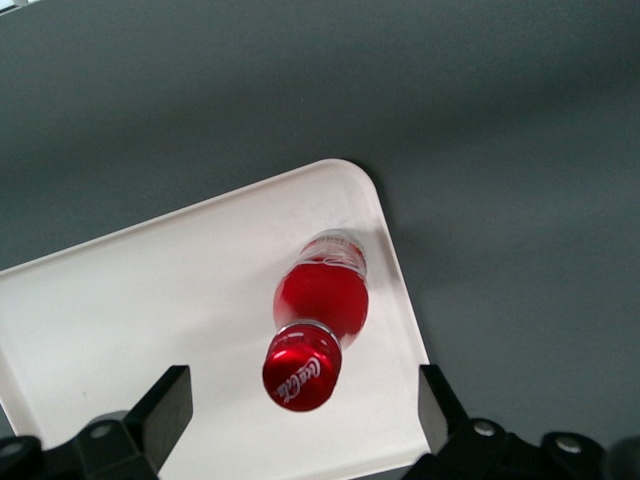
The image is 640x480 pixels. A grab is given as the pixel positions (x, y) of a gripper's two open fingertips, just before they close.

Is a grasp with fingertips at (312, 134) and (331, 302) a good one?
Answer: No

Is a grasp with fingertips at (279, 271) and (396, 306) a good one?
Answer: No

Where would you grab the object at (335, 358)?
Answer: [[249, 329], [365, 355]]

